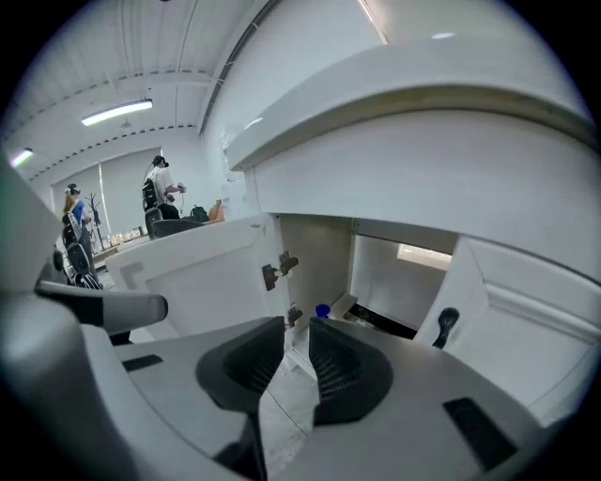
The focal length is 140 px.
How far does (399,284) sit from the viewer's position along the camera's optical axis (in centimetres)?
53.6

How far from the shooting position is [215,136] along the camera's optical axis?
1.774 meters

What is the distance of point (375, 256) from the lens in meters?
0.589

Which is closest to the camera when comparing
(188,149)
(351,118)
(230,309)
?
(351,118)

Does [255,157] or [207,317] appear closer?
[255,157]

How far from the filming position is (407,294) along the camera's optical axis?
0.518 metres

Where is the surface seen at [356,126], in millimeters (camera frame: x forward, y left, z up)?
(102, -52, 108)

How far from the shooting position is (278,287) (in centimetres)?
32.2

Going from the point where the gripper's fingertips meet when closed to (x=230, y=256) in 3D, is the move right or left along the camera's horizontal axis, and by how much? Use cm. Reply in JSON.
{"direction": "left", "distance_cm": 11.2}

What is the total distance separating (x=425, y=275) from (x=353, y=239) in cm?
33.8

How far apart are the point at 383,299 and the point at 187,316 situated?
29.53 inches

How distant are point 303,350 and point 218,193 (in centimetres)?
259.2

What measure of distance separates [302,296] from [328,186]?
36.6 cm

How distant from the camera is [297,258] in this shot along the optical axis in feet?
1.161

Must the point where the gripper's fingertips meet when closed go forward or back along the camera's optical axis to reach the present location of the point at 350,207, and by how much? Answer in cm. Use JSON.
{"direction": "forward", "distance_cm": 3.2}

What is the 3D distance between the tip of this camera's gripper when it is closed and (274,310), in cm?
25.4

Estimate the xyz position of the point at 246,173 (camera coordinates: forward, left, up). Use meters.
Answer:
(0.261, 0.106, 0.145)

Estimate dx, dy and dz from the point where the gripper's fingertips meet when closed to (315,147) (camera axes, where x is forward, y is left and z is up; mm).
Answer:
(34, -26, 163)

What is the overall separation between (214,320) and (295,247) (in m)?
0.249

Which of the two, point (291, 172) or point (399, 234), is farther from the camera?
point (399, 234)

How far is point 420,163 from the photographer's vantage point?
80 millimetres

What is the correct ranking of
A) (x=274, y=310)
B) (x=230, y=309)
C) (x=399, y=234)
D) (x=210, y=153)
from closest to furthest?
(x=230, y=309) → (x=274, y=310) → (x=399, y=234) → (x=210, y=153)

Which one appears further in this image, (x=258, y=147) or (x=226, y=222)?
(x=226, y=222)

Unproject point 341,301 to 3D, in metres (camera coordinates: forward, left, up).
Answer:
(0.618, -0.196, -0.259)

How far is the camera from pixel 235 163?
0.229m

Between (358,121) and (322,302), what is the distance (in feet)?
1.818

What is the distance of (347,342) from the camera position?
6.7 cm
